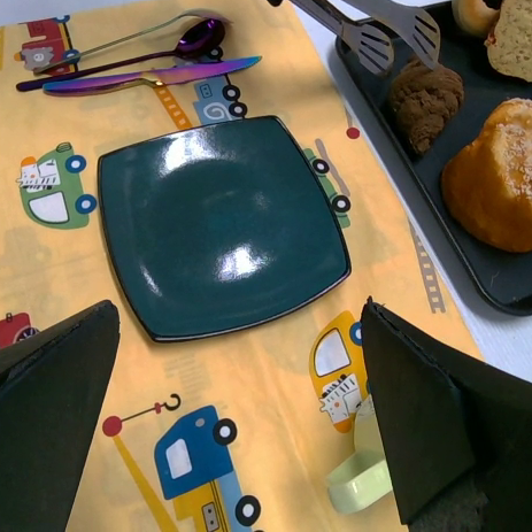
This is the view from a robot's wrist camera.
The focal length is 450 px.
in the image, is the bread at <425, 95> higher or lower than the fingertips The bread at <425, 95> is higher in the image.
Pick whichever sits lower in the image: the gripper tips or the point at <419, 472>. In the image, the point at <419, 472> appears lower than the gripper tips.
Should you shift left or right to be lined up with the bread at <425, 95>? The bread at <425, 95>? right.
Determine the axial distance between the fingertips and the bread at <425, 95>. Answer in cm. That'd be 31cm.
